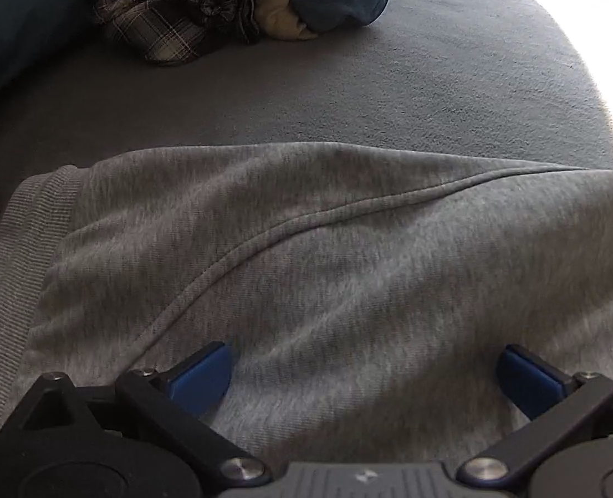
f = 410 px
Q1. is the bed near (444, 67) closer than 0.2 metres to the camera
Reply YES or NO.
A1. NO

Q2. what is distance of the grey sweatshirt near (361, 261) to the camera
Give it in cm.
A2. About 16.7 centimetres

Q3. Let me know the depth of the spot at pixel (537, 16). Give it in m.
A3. About 0.352 metres

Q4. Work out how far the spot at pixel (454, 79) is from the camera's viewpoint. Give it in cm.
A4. About 26.6 centimetres

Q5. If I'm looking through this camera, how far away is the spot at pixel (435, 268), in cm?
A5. About 15.0 centimetres

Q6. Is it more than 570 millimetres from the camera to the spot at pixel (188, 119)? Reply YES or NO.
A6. NO

